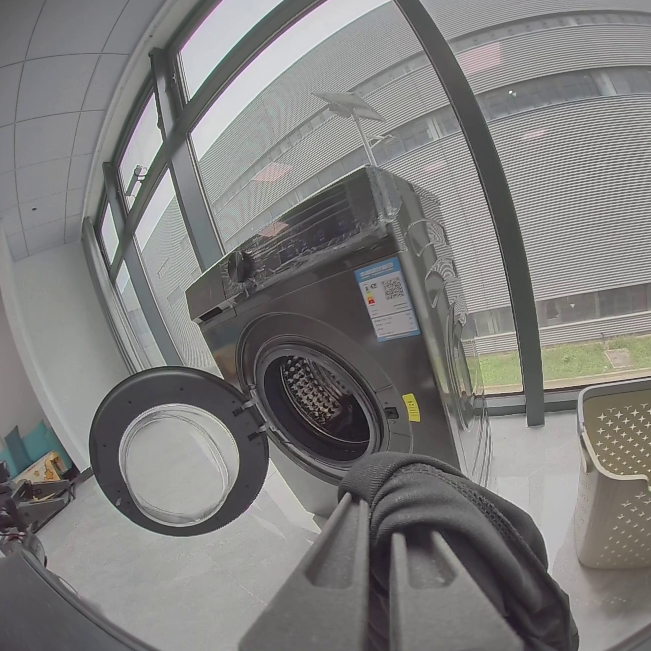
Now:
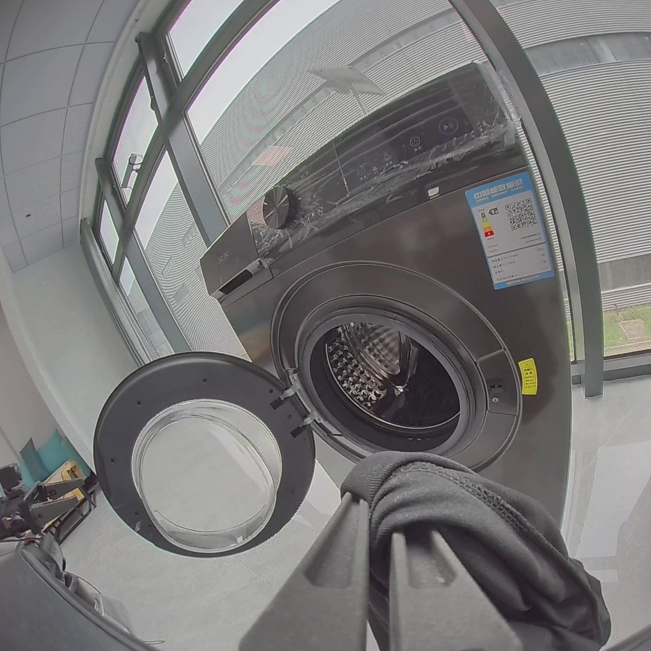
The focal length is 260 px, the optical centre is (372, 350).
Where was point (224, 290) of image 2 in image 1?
[202, 318]
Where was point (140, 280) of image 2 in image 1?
[135, 282]
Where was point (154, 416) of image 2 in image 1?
[141, 413]
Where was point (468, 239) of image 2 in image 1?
[358, 304]
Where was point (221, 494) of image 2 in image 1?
[188, 482]
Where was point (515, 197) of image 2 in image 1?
[387, 275]
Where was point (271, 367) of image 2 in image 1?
[236, 382]
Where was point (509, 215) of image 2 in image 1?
[384, 289]
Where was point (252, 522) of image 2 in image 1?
[211, 508]
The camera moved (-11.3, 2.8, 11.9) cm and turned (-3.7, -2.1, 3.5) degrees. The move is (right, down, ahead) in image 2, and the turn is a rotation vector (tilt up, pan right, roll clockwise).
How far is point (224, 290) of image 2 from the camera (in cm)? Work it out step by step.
In image 1: (202, 318)
Lens distortion: too large to triangulate
Estimated depth ≈ 47.3 cm
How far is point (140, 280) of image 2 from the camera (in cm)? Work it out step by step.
In image 1: (135, 282)
Lens distortion: too large to triangulate
Estimated depth ≈ 193.6 cm
